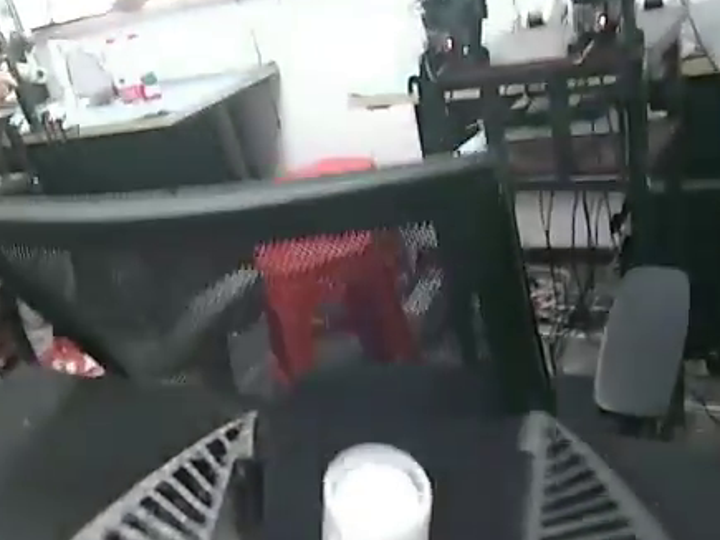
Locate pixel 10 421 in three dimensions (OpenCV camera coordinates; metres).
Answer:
(-0.299, 0.129, 0.629)

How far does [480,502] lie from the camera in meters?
0.415

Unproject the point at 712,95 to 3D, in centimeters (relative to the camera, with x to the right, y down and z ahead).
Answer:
(71.0, -35.1, 156.5)

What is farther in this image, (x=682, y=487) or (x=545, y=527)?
(x=682, y=487)

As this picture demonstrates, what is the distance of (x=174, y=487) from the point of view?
0.336 ft

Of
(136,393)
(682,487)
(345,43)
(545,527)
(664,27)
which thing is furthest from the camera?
(345,43)

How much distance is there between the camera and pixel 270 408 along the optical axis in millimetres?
543

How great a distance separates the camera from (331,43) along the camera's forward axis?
2.503 metres

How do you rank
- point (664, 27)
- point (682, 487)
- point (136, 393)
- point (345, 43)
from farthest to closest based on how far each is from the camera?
point (345, 43) > point (664, 27) > point (136, 393) > point (682, 487)

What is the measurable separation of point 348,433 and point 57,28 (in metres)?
2.968

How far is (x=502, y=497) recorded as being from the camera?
0.415 m

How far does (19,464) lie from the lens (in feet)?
1.867

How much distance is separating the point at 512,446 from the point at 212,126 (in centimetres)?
174.8

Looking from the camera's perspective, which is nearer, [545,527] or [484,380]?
[545,527]

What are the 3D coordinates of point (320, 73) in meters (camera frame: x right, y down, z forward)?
(-0.135, -0.662, 2.568)

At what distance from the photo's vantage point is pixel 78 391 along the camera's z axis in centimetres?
64.1

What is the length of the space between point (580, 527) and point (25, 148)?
237.2cm

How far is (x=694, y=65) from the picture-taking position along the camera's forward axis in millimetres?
1469

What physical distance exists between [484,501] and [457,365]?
0.401ft

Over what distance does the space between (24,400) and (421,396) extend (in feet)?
1.217

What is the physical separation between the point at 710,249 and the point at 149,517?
1.690 metres

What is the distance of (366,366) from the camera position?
1.808 feet

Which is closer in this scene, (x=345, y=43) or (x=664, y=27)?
(x=664, y=27)
